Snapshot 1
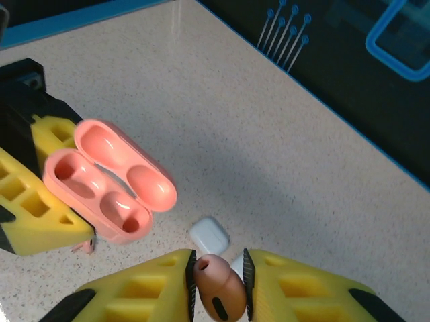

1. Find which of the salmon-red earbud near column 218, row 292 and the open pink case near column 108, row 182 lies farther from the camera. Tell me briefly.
The more distant is the open pink case.
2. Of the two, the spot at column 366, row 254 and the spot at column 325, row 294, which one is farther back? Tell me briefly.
Looks like the spot at column 366, row 254.
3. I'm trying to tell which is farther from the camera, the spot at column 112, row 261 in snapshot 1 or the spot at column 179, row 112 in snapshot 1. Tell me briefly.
It's the spot at column 179, row 112 in snapshot 1.
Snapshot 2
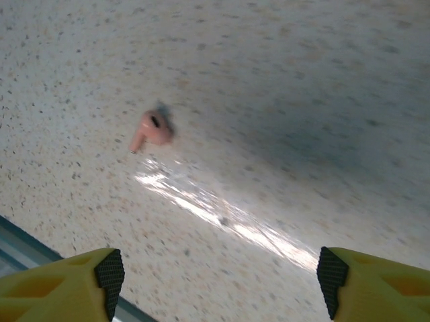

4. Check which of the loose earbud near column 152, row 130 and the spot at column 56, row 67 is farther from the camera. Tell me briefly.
The farther one is the spot at column 56, row 67.
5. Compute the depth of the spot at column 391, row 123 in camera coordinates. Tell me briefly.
I'd say 13.5 centimeters.
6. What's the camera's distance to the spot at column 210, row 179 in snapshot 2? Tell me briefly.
I'd say 16.5 centimeters.
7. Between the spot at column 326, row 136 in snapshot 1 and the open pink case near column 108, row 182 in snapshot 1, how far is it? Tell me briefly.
They're about 54.0 centimeters apart.
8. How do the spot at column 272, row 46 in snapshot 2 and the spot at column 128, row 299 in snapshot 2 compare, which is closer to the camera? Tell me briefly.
That would be the spot at column 272, row 46 in snapshot 2.
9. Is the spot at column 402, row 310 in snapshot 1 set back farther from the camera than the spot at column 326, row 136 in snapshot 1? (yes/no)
No.
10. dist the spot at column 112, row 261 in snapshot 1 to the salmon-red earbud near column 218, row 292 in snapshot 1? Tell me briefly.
Estimated: 34.4 centimeters.
